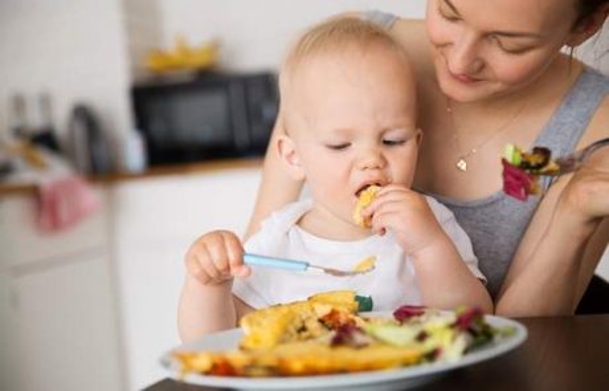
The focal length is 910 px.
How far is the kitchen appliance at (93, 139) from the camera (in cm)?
355.7
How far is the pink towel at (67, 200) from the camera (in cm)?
320.3
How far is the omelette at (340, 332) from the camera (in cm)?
70.3
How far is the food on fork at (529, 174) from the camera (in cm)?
99.5
